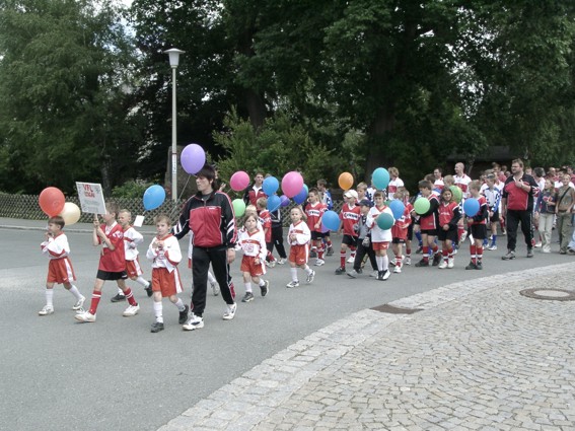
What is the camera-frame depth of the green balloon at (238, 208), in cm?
1128.1
